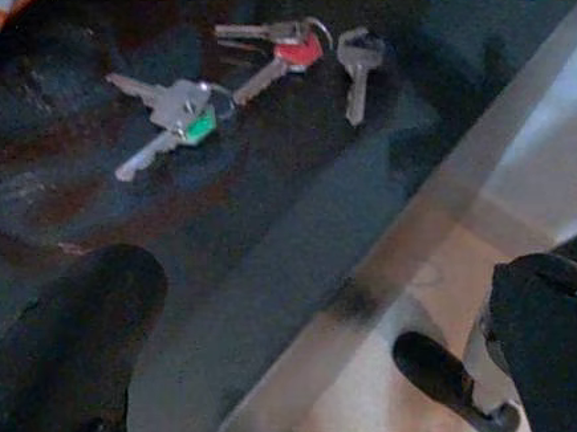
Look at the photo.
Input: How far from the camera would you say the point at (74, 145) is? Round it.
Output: 9 inches
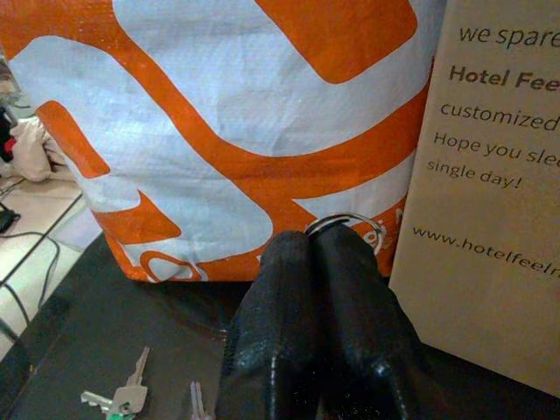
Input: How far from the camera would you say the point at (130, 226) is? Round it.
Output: 11 inches
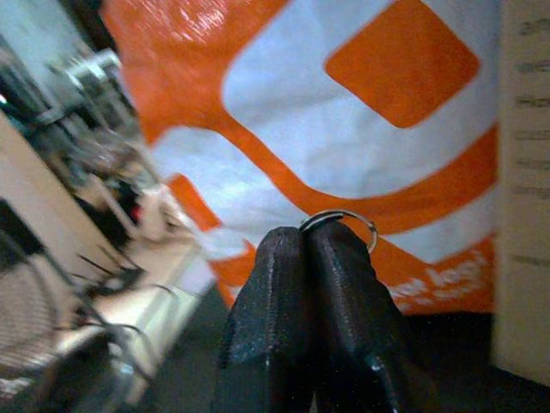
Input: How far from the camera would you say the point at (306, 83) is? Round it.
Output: 7 inches
